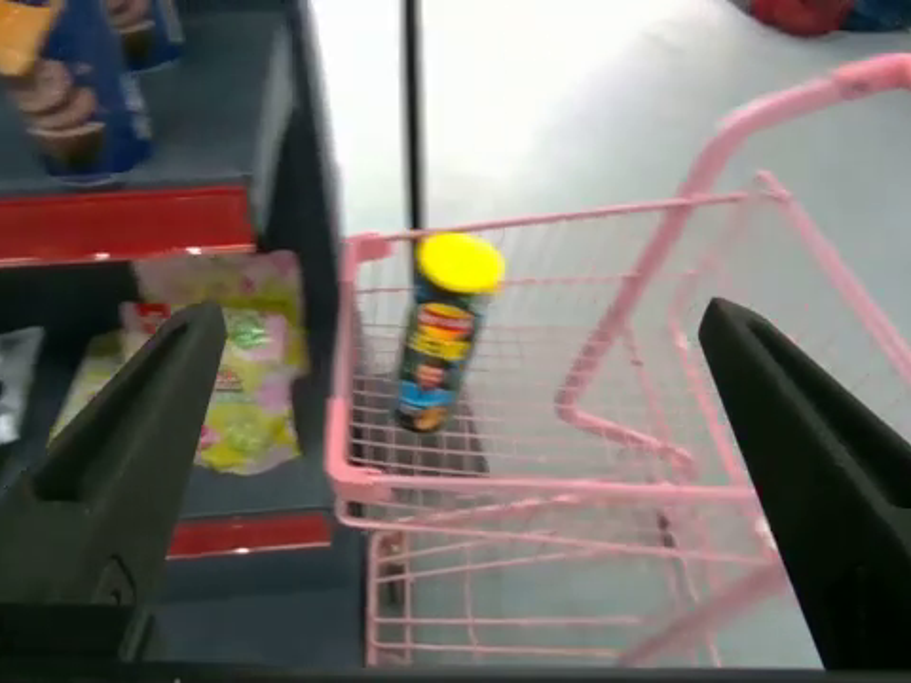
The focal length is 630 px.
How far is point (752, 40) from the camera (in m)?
2.738
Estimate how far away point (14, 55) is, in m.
0.314
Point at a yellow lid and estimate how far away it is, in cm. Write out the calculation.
Position in the image: (462, 264)
Opposite edges: (418, 263), (503, 263)
Apparent span = 503 - 418 = 85 px
Physical span ≈ 7.0 cm
Distance from the camera = focal length · physical span / apparent span = 630 · 7.0 / 85 = 51.9 cm
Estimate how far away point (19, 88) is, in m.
0.329
